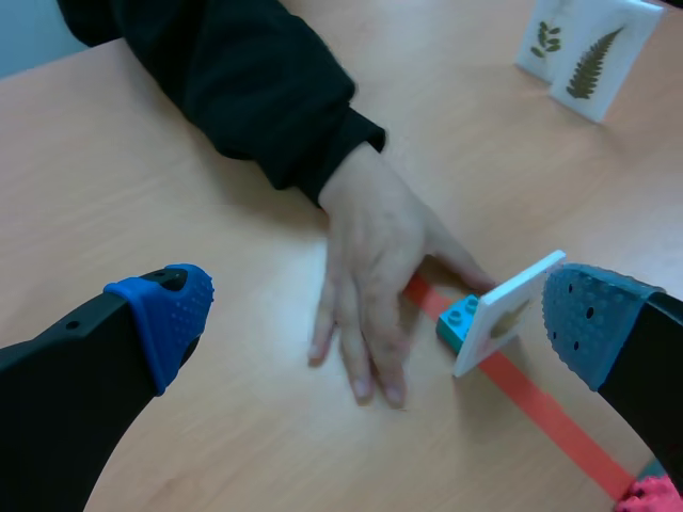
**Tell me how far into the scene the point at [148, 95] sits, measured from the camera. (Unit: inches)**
Looks like 17.1 in.

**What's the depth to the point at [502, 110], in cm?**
41.7 cm.

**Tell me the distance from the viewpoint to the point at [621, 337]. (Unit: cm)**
Looks like 8.5 cm.

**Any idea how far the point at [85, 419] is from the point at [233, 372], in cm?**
Estimated: 21.6 cm.

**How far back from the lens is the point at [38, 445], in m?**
Roughly 0.062 m.

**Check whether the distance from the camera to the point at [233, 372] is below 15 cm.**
nope

